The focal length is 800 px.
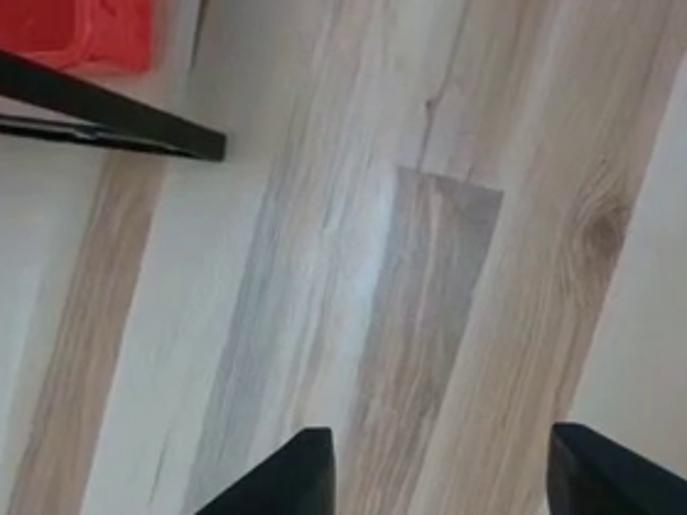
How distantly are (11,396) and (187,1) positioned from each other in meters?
0.181

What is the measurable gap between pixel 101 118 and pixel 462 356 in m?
0.145

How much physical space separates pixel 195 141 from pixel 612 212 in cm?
14.9

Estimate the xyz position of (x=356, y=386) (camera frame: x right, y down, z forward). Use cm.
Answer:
(0.5, 4.9, 29.6)

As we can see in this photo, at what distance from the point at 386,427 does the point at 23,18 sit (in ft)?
0.705

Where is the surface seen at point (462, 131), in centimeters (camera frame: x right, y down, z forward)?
(4.3, -4.5, 29.0)

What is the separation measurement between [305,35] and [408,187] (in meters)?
0.071

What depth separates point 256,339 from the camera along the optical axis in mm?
309

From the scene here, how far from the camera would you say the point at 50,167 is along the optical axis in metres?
0.338

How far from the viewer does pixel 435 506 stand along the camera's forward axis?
0.286 metres

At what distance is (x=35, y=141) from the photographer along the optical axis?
34.1 cm

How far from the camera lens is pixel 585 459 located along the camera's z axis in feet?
0.295

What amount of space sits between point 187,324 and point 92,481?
0.080m

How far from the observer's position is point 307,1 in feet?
1.013

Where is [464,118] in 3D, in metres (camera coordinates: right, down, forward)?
(0.044, -0.049, 0.290)

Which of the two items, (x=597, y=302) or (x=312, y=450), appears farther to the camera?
(x=597, y=302)

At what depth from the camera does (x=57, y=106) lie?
0.715 ft

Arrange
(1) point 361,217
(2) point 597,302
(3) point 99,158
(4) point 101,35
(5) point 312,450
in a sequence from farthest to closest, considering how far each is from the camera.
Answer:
(3) point 99,158, (1) point 361,217, (2) point 597,302, (4) point 101,35, (5) point 312,450

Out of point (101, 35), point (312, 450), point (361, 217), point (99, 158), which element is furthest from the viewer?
point (99, 158)

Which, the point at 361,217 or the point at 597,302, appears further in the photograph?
the point at 361,217

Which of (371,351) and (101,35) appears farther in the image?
(371,351)

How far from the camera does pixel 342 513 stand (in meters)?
0.296

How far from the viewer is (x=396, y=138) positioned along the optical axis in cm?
29.7
